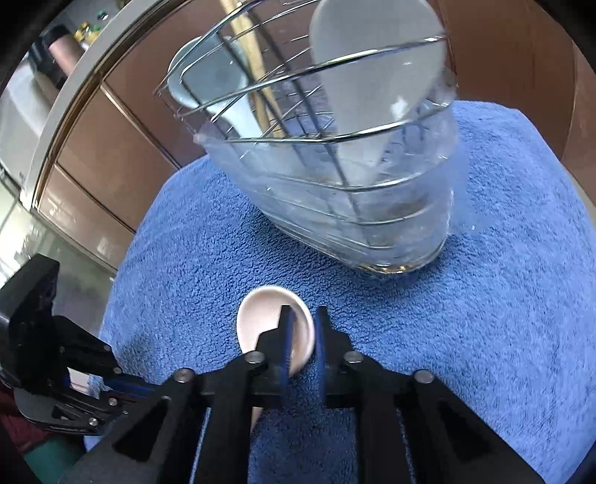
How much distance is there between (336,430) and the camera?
0.339 feet

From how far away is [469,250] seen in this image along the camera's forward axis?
4.79 inches

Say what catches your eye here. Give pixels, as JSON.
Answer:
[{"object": "clear liner", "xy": [335, 167]}]

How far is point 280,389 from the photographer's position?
6.6 centimetres

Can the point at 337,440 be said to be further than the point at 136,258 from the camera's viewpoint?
No

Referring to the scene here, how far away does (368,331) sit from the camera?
0.417 feet

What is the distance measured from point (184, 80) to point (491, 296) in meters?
0.218

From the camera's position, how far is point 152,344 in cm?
19.4

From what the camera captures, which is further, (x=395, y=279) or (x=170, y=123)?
(x=170, y=123)

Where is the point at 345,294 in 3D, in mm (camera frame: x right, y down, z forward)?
(27, 26, 145)

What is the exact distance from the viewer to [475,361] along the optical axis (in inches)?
3.58

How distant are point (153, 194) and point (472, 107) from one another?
58.4cm

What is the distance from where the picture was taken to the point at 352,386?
69 mm

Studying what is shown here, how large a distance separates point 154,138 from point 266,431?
1.473 ft

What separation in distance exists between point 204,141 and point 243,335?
122 millimetres

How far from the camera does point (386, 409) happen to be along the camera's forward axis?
0.052m

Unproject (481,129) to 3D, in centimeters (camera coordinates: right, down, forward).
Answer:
(18.9, -13.2, 16.1)

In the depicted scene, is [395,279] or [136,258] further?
[136,258]
